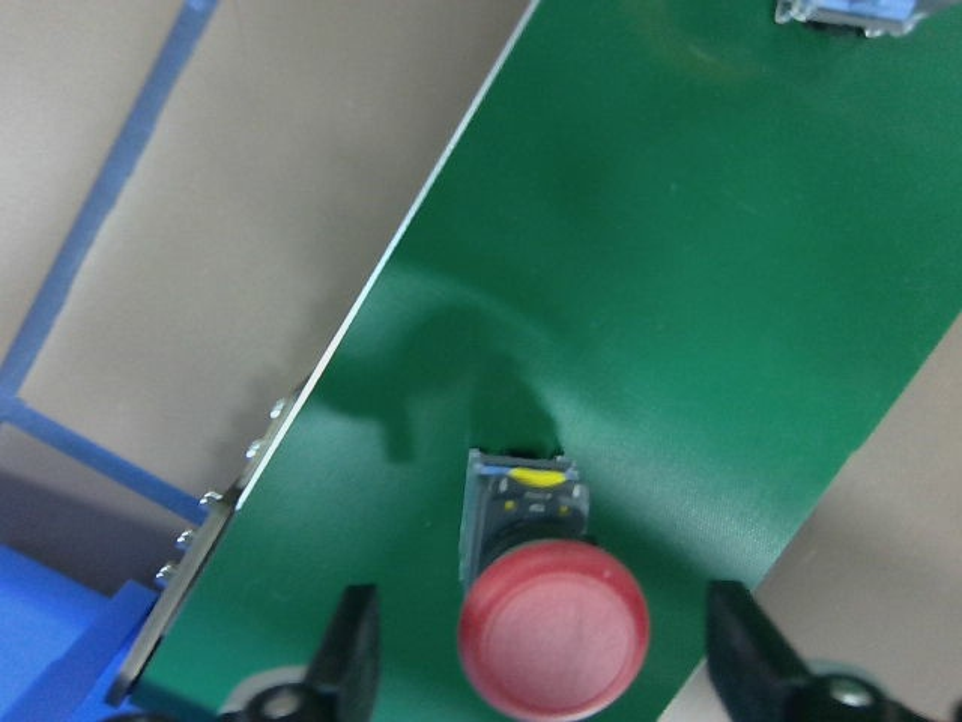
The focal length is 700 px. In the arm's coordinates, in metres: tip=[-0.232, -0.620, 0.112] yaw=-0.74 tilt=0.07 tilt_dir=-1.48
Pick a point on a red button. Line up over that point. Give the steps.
Red button: at (552, 630)
Spot straight below the gripper: (539, 613)
Error right in the image: about 0.000 m
Error up in the image: about 0.004 m
Image right, in the arm's axes = (cos(yaw), sin(yaw)) = (cos(-0.74), sin(-0.74)) = (0.738, -0.674)
Image up, in the arm's axes = (-sin(yaw), cos(yaw)) = (0.674, 0.738)
Move = error right * image right + error up * image up = 0.000 * (0.738, -0.674) + 0.004 * (0.674, 0.738) = (0.003, 0.003) m
Goal = tip + move = (-0.232, -0.620) + (0.003, 0.003) = (-0.229, -0.617) m
Distance to move = sqrt(0.003^2 + 0.003^2) = 0.004 m
Lined up already (within 0.02 m)? 0.004 < 0.02, so yes
